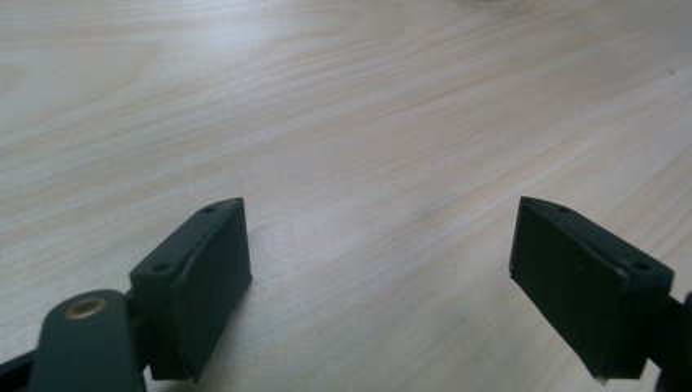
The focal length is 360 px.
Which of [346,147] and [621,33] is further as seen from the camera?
[621,33]

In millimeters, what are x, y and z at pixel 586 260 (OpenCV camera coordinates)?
(49, 13, 72)

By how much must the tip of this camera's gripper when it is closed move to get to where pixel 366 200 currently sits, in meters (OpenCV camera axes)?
(-0.002, -0.006, 0.013)

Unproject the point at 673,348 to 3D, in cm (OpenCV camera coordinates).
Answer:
(5.7, 2.6, 6.1)

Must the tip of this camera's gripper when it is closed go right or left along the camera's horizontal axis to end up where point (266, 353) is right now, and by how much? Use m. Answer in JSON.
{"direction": "left", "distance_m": 0.031}

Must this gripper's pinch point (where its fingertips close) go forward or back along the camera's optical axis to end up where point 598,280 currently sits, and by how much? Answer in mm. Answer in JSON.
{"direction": "back", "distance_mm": 45}

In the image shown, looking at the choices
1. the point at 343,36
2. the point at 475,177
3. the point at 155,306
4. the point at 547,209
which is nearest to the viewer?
the point at 155,306

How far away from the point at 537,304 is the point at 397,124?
0.09 metres

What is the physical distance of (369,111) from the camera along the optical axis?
148 mm

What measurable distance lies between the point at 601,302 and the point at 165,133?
0.421 feet

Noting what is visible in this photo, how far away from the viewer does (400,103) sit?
0.15 metres

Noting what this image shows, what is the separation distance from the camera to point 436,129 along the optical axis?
0.15m

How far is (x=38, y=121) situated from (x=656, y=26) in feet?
1.28

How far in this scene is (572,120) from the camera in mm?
184

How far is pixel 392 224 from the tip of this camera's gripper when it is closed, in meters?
0.01

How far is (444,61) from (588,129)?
8.3 cm

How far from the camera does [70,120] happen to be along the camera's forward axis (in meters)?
0.11

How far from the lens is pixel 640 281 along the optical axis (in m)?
0.06

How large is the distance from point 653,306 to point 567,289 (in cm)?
1.6

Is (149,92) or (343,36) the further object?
(343,36)

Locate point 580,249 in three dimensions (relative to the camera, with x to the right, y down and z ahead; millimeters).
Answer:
(49, 11, 74)

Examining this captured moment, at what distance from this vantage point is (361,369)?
0.10 metres

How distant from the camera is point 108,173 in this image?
0.351ft

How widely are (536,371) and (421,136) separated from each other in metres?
0.09

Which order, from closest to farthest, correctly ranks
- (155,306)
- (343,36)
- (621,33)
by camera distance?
1. (155,306)
2. (343,36)
3. (621,33)

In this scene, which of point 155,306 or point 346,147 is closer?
point 155,306

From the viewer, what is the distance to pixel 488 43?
19.8 cm
